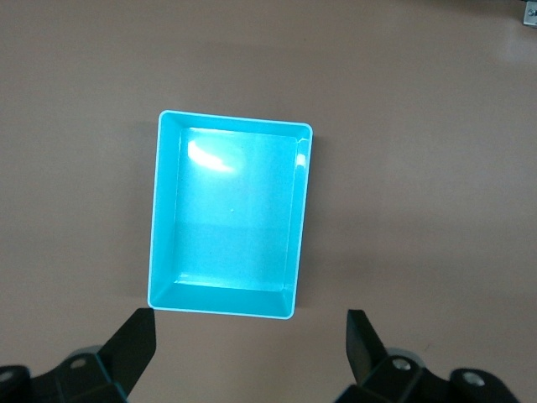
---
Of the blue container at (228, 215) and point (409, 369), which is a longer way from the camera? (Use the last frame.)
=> The blue container at (228, 215).
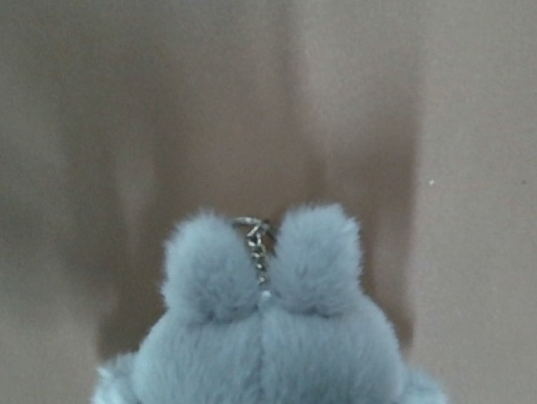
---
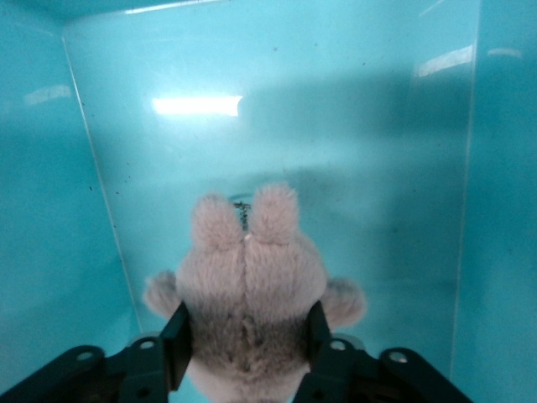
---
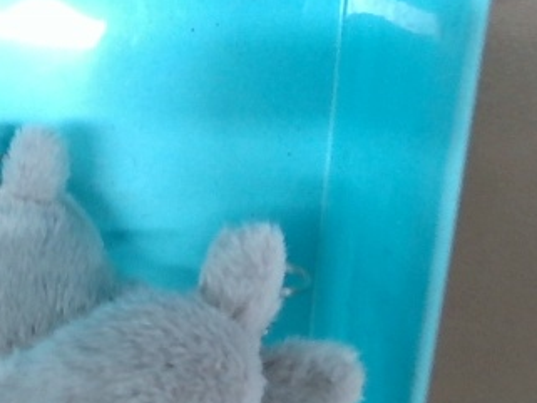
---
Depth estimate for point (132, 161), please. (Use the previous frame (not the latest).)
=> 7.7 in.
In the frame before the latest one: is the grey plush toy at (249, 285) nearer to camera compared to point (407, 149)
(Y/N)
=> Y.
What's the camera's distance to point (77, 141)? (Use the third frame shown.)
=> 7.3 in.
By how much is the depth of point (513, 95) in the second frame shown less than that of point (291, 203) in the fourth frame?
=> 4.9 in.
